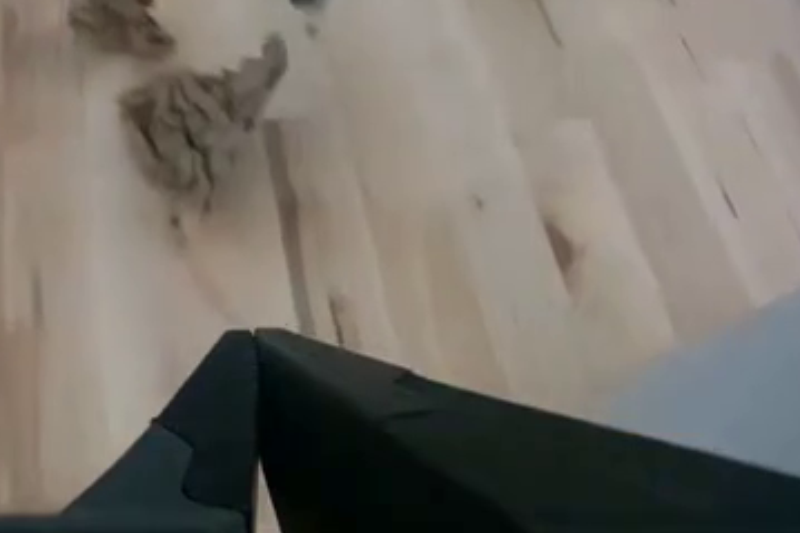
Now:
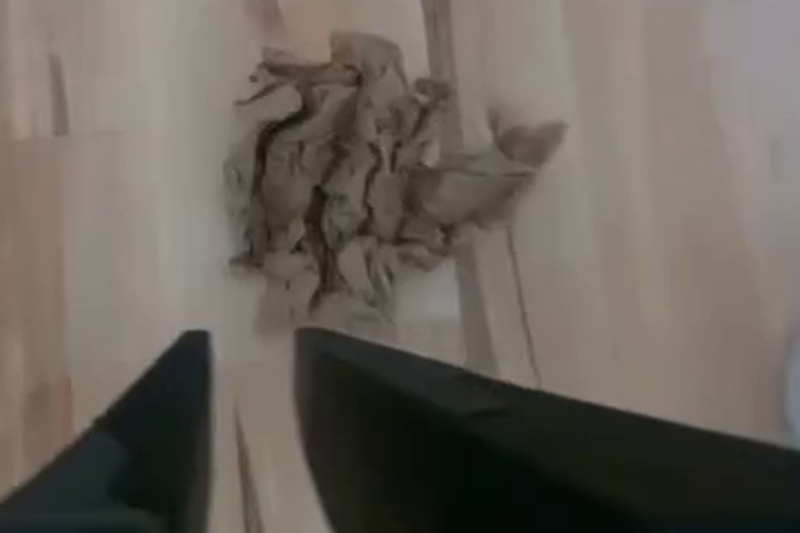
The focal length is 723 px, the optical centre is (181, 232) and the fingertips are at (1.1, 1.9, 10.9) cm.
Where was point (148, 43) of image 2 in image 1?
[99, 262]
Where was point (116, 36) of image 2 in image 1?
[78, 258]
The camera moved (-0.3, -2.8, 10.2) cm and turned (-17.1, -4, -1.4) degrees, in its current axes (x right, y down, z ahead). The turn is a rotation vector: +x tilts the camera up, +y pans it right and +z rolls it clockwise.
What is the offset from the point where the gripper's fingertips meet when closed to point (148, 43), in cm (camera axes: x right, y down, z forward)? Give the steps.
Match in image 1: (99, 262)
Lens distortion: small
Without the rotation = (99, 262) rotated by (17.1, 4, 1.4) degrees = (150, 41)
Shift in x = 150 - 148 = 2 px, too small to triangulate
Depth ~ 23.3 cm
Right of the camera = (x - centre x) * depth / focal length = (148 - 181) * 23.3 / 723 = -1.1 cm
Down from the camera = (y - centre y) * depth / focal length = (43 - 232) * 23.3 / 723 = -6.1 cm
From the fingertips = (right, down, depth) - fingertips = (-1.1, -6.1, 23.3) - (1.1, 1.9, 10.9) = (-2.2, -8.0, 12.4) cm
Between the fingers? no
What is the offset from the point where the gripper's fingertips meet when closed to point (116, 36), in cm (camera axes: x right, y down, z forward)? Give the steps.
Match in image 1: (78, 258)
Lens distortion: small
Without the rotation = (78, 258) rotated by (17.1, 4, 1.4) degrees = (129, 36)
Shift in x = 129 - 116 = 13 px
Pixels from centre = 129 - 181 = -52 px
Depth = (focal length * move right - pixels from centre * move ahead) / shift = (723 * (-0.3) - (-52) * 10.2) / 13 = (-216.9 - (-530.4)) / 13 = 313.5 / 13 = 24.1 cm
Right of the camera = (x - centre x) * depth / focal length = (116 - 181) * 24.1 / 723 = -2.2 cm
Down from the camera = (y - centre y) * depth / focal length = (36 - 232) * 24.1 / 723 = -6.5 cm
From the fingertips = (right, down, depth) - fingertips = (-2.2, -6.5, 24.1) - (1.1, 1.9, 10.9) = (-3.3, -8.4, 13.2) cm
Between the fingers? no
